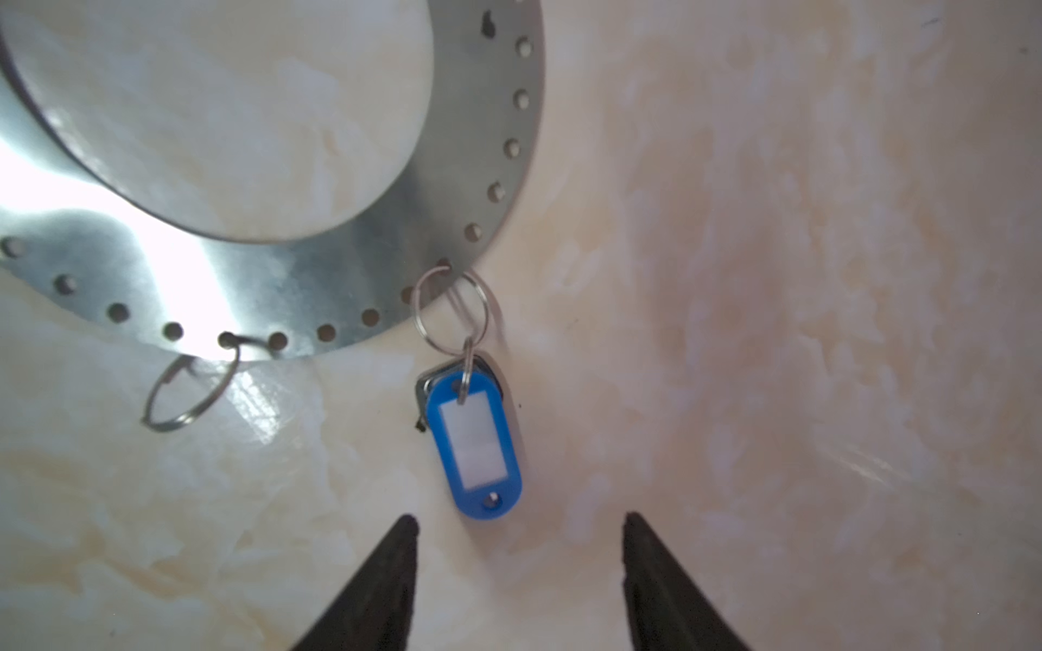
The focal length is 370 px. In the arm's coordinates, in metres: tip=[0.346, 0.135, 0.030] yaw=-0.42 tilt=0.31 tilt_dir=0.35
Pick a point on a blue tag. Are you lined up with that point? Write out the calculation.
Blue tag: at (468, 428)
Spot straight below the gripper: (497, 477)
Gap right in the image ≈ -0.008 m
Gap up in the image ≈ 0.017 m
Image right, in the arm's axes = (cos(yaw), sin(yaw)) = (cos(-0.42), sin(-0.42)) = (0.913, -0.408)
Image up, in the arm's axes = (-sin(yaw), cos(yaw)) = (0.408, 0.913)
Move = gap right × image right + gap up × image up = -0.008 × (0.913, -0.408) + 0.017 × (0.408, 0.913) = (0.000, 0.019) m
New position = tip + move = (0.346, 0.135) + (0.000, 0.019) = (0.346, 0.154) m
Length of the move = √(0.000² + 0.019²) = 0.019 m
Lined up (within 0.02 m)? 0.019 < 0.02, so yes
